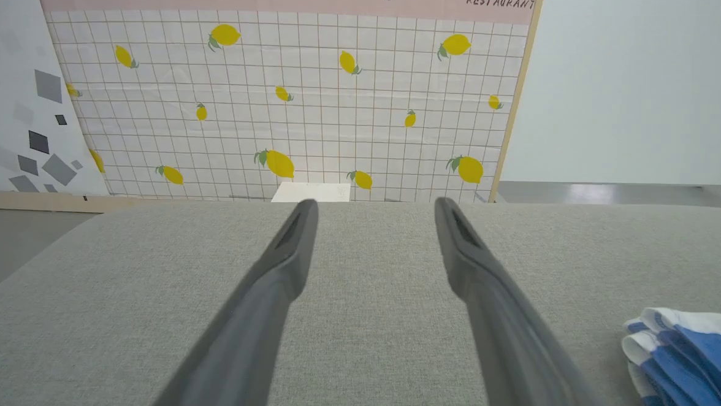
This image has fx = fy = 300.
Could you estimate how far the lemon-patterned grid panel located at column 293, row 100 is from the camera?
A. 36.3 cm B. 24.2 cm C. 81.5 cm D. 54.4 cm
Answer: C
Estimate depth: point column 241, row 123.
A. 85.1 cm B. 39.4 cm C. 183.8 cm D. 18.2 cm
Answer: A
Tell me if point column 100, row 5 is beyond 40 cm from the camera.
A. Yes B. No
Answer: A
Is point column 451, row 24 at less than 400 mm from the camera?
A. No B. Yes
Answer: A
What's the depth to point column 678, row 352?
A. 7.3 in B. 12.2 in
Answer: A
